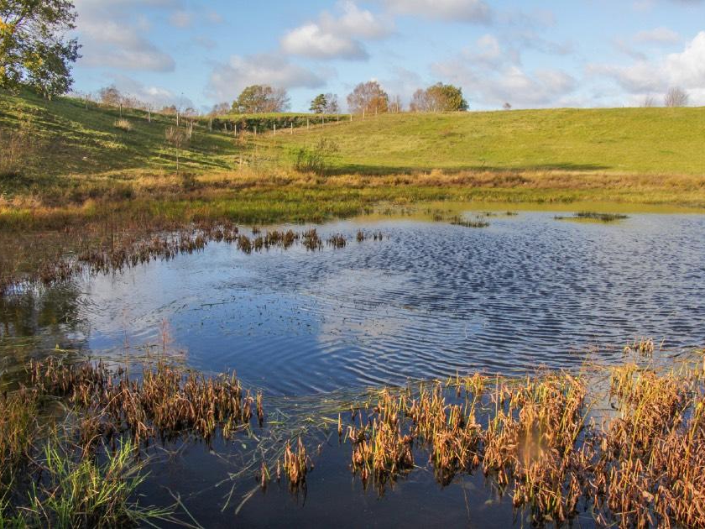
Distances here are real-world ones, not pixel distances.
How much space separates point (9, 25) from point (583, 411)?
49.8 metres

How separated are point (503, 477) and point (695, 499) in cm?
192

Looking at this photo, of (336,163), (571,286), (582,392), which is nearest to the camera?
(582,392)

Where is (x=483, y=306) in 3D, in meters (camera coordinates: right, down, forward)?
(3.27, 1.06, 14.32)

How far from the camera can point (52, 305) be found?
1418cm

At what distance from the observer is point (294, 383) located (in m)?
9.58

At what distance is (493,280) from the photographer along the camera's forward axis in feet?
57.1

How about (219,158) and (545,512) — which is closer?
(545,512)

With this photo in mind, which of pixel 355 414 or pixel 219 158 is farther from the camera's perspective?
pixel 219 158

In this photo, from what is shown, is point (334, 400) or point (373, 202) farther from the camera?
point (373, 202)

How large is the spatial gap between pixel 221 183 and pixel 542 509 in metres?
40.7

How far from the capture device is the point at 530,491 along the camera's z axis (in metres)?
6.24

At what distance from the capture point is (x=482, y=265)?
19571 millimetres

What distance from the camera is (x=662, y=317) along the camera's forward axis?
533 inches

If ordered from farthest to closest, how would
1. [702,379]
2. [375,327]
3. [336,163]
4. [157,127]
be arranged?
[157,127] → [336,163] → [375,327] → [702,379]

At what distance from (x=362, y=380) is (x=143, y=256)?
1310cm

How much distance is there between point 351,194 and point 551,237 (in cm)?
2084

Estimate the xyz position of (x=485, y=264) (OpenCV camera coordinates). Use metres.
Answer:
(4.63, -0.02, 19.87)

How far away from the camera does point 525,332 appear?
12335mm

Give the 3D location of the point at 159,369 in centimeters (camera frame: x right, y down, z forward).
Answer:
(-318, 173, 945)

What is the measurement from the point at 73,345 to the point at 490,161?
6691 cm

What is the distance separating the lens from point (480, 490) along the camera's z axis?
21.4 feet

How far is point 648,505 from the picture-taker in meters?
6.08
